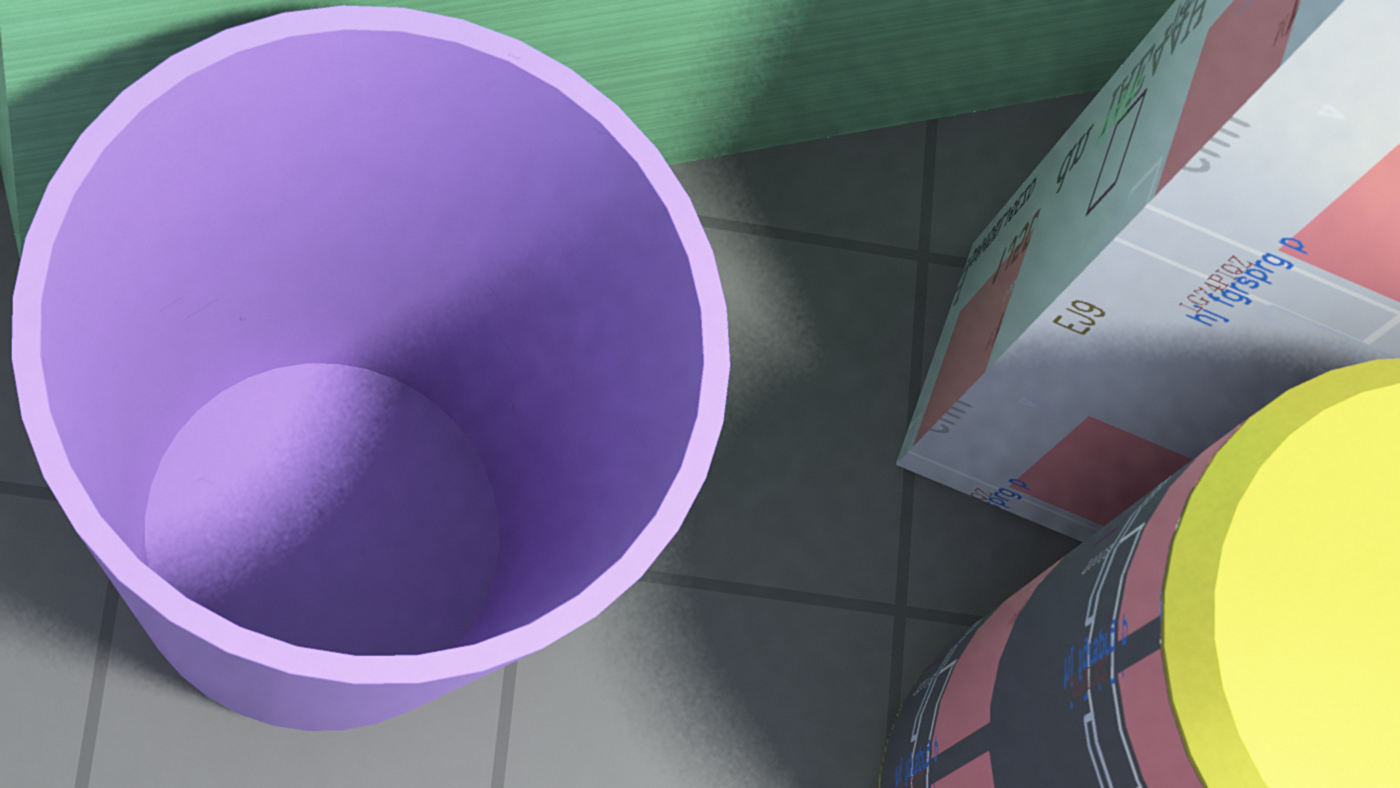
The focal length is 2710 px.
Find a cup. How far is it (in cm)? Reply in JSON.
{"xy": [367, 357], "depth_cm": 39.0}
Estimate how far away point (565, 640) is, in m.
0.391
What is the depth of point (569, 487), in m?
0.357
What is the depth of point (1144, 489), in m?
0.384
